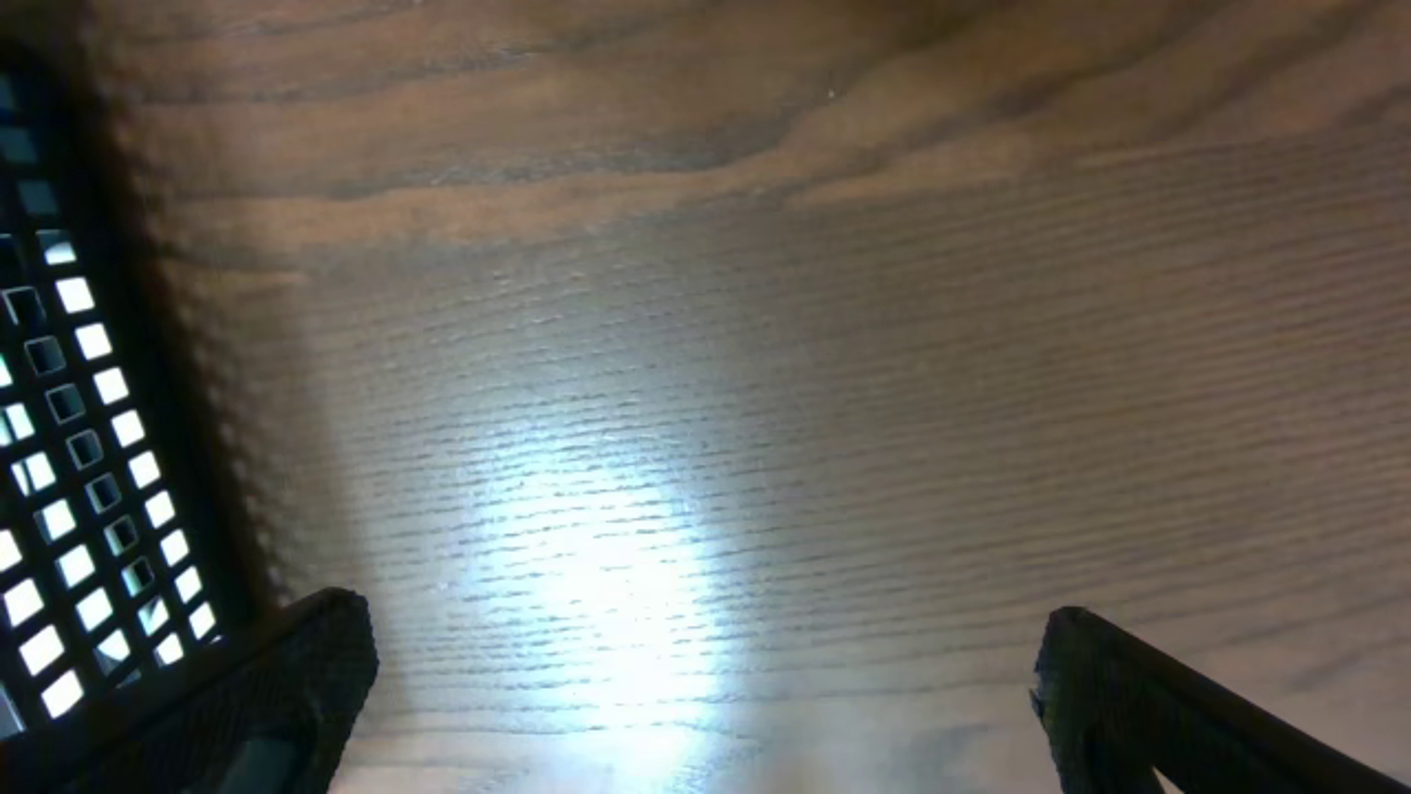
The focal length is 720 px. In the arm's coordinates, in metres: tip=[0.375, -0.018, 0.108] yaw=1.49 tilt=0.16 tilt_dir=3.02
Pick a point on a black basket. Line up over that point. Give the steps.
Black basket: pixel (124, 587)
Spot straight below the gripper: (699, 402)
Gap right in the image ≈ -0.148 m
Gap up in the image ≈ -0.038 m
Image right, in the arm's axes = (cos(yaw), sin(yaw)) = (cos(1.49), sin(1.49)) = (0.081, 0.997)
Image up, in the arm's axes = (-sin(yaw), cos(yaw)) = (-0.997, 0.081)
Move = gap right × image right + gap up × image up = -0.148 × (0.081, 0.997) + (-0.038) × (-0.997, 0.081) = (0.026, -0.151) m
Target = tip + move = (0.375, -0.018) + (0.026, -0.151) = (0.401, -0.169) m
Distance to move = √(0.026² + (-0.151)²) = 0.153 m
Lined up to begin with (within 0.02 m)? 0.153 ≥ 0.02, so no
